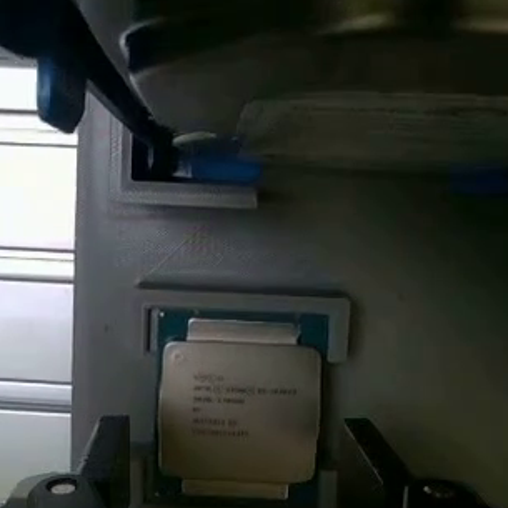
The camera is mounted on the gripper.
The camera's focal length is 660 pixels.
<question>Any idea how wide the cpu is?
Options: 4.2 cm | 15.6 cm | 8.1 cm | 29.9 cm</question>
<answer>4.2 cm</answer>
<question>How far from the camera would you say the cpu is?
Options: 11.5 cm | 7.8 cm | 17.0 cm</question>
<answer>17.0 cm</answer>
